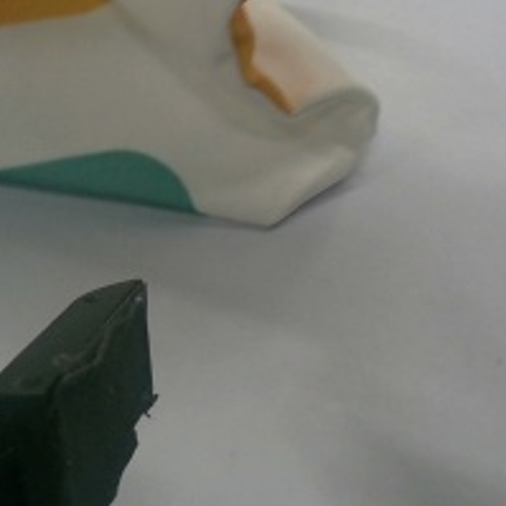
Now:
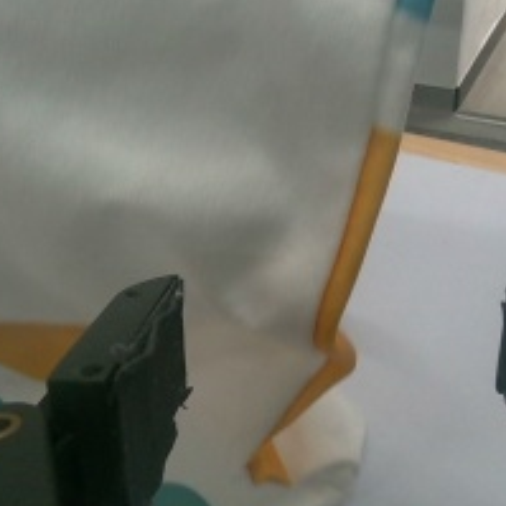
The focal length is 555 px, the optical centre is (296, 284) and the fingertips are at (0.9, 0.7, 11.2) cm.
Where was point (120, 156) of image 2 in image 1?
out of view
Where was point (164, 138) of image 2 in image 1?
out of view
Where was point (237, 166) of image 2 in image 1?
out of view
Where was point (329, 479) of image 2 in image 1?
[338, 133]
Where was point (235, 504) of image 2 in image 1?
[212, 177]
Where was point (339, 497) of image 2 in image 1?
[351, 159]
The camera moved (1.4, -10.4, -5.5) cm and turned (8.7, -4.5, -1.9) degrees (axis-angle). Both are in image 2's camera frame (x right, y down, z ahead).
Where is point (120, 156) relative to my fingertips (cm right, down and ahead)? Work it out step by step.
In image 1: out of view, so can't triangulate
Estimated depth ≈ 14.1 cm
Right of the camera = (x - centre x) · depth / focal length = (120 - 296) · 14.1 / 555 = -4.5 cm
Down from the camera = (y - centre y) · depth / focal length = (156 - 284) · 14.1 / 555 = -3.3 cm
Offset = (right, down, depth) - fingertips = (-4.5, -3.3, 14.1) - (0.9, 0.7, 11.2) = (-5.4, -4.0, 2.9) cm
Would closing now pinch that exact spot? no
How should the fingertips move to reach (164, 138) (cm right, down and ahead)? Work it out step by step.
In image 1: out of view, so can't triangulate
Estimated depth ≈ 14.0 cm
Right of the camera = (x - centre x) · depth / focal length = (164 - 296) · 14.0 / 555 = -3.3 cm
Down from the camera = (y - centre y) · depth / focal length = (138 - 284) · 14.0 / 555 = -3.7 cm
Offset = (right, down, depth) - fingertips = (-3.3, -3.7, 14.0) - (0.9, 0.7, 11.2) = (-4.2, -4.4, 2.8) cm
Would closing now pinch that exact spot? no
